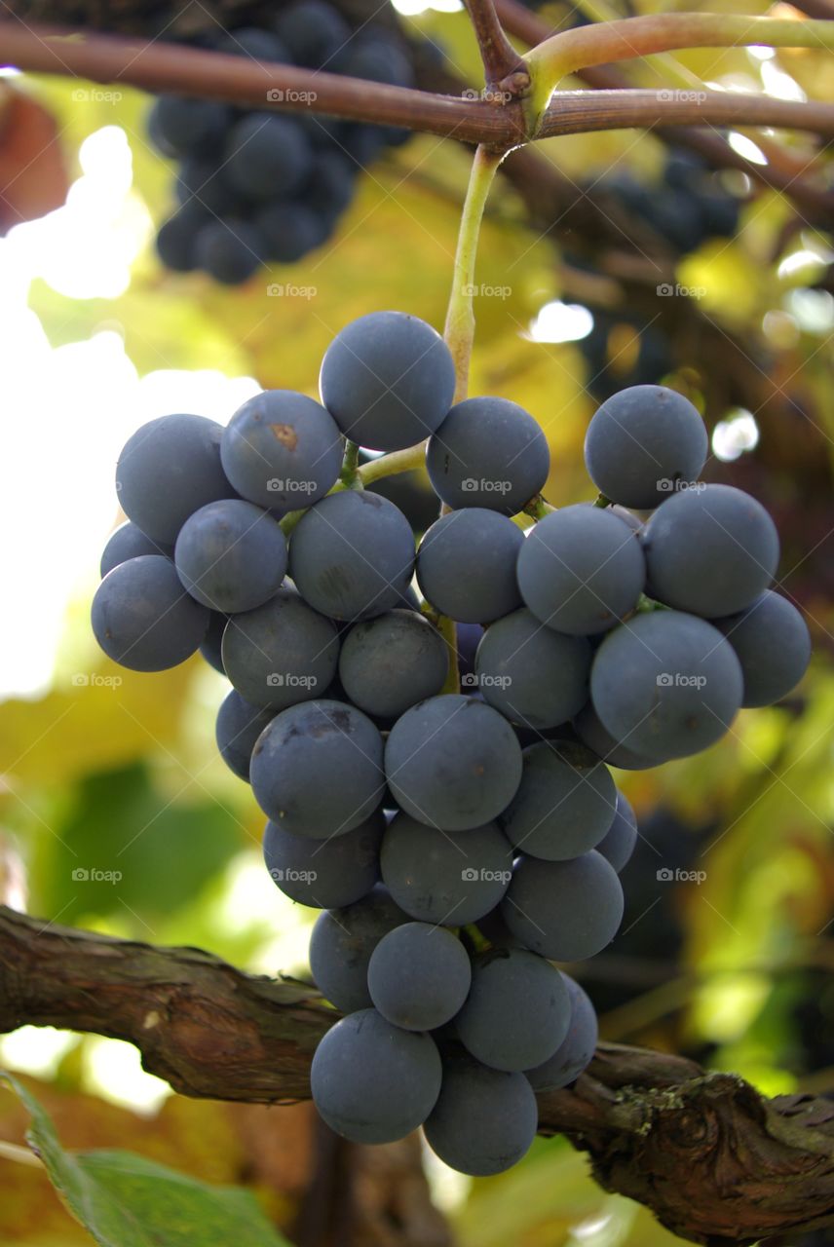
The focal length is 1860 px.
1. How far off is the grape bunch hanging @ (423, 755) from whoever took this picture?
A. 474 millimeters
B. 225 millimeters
B
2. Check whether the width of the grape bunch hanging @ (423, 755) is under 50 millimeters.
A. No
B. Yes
A
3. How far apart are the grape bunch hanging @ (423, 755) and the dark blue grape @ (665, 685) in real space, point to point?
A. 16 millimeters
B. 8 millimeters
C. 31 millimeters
C
